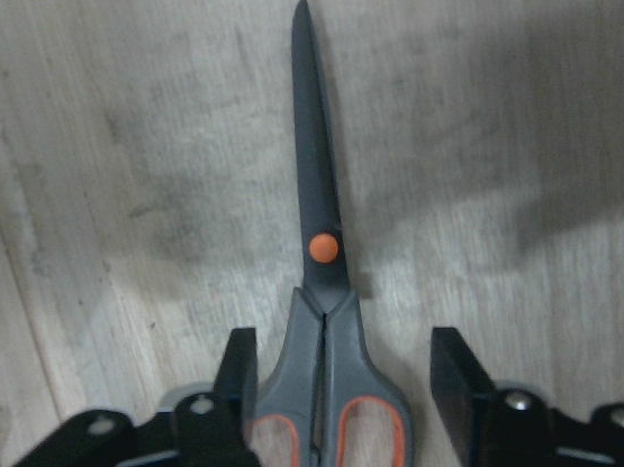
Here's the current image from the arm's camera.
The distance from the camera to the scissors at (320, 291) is 0.184 m.
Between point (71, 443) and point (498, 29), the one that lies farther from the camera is point (498, 29).
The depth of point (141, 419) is 0.193 m.
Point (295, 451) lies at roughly 0.188 m from the camera.
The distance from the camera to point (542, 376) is 0.199 m.
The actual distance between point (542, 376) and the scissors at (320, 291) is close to 0.091 m.
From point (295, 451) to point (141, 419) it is 0.057 m.
